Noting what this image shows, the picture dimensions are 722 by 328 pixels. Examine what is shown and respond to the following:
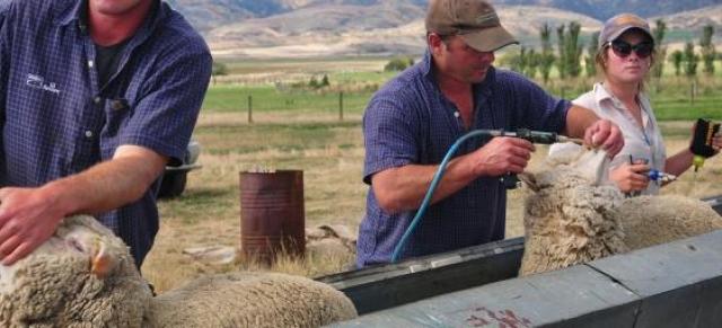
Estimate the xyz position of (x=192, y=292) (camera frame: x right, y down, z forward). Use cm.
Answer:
(-44, 34, 286)

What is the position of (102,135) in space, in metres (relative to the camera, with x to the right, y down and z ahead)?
(-0.77, -0.08, 3.22)

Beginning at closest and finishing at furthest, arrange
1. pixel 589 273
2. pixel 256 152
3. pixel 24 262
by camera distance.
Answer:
pixel 24 262
pixel 589 273
pixel 256 152

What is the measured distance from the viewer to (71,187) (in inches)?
100.0

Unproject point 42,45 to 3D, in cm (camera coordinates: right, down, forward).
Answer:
(-96, -36, 326)

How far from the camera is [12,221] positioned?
93.3 inches

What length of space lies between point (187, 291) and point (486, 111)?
71.5 inches

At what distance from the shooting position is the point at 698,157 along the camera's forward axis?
5430 mm

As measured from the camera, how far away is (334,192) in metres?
17.5

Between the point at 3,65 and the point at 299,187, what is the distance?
6.52 metres

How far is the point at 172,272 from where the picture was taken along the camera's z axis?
389 inches

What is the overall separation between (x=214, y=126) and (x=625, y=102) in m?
33.8

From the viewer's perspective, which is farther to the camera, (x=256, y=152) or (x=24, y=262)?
(x=256, y=152)

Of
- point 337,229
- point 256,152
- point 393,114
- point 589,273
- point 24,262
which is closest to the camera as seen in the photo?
point 24,262

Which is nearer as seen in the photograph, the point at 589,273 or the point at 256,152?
the point at 589,273

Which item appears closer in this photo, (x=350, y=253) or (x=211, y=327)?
(x=211, y=327)

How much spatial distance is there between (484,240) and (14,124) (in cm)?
192

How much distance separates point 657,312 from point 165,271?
7.21m

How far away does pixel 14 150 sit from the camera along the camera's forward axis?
331 centimetres

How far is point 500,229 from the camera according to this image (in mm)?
4488

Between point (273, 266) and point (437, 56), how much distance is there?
537 centimetres

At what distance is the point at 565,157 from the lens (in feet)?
13.6

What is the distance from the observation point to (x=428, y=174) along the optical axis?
3818mm
